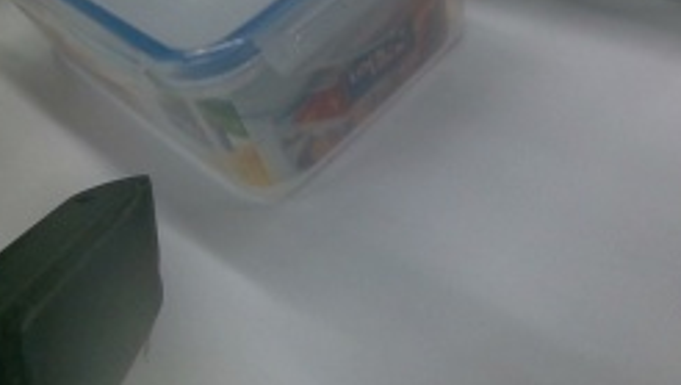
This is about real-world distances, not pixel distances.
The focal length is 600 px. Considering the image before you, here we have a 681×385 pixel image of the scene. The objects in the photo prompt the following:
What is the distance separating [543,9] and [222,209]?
0.478ft

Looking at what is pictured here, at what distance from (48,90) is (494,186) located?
20.5 cm

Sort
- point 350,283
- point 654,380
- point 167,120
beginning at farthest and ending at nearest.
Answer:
point 167,120
point 350,283
point 654,380

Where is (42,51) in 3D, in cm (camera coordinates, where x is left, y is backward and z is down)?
(14.5, -29.6, -6.9)

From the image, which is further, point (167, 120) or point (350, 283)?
point (167, 120)

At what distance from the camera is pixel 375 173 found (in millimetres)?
204

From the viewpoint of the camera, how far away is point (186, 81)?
0.156 metres

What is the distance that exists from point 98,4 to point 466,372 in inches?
5.84

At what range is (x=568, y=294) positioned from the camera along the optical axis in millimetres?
163

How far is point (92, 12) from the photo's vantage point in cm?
17.7

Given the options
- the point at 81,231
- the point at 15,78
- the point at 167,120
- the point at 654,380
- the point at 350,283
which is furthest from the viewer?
the point at 15,78

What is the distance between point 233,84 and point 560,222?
4.01 inches

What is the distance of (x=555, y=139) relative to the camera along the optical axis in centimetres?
19.4

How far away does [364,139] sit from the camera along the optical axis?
0.214 meters

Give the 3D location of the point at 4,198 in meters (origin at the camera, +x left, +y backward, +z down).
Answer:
(0.130, -0.239, 0.002)

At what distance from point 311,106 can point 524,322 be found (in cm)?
8.9

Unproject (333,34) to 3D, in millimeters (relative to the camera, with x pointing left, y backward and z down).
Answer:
(2, -170, -45)

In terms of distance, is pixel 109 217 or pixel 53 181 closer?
pixel 109 217

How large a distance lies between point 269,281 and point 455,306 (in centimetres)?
5.8

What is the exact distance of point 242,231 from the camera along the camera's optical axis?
8.01 inches

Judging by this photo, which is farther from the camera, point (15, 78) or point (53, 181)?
point (15, 78)

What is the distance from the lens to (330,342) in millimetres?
172

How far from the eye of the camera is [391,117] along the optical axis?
218 mm
